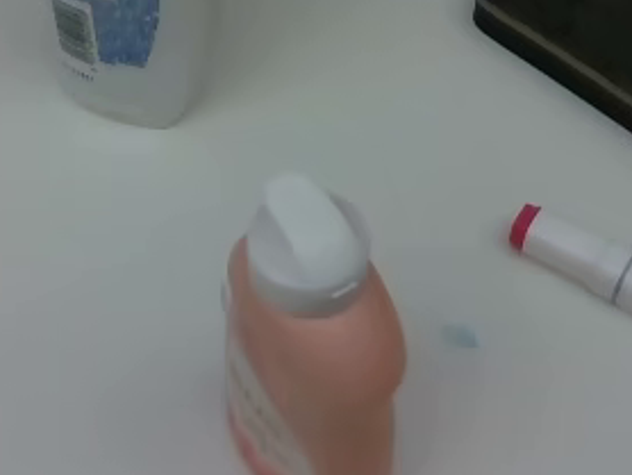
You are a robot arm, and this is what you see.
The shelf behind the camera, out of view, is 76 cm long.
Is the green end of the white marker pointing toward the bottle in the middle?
The coloured end of the white marker is red, not green.
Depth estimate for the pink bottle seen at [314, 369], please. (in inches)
From the lens, the pink bottle seen at [314, 369] is about 12.6 inches away.
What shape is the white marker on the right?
A long, thin cylinder
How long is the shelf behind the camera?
76 cm
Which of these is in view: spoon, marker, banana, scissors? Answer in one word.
Marker
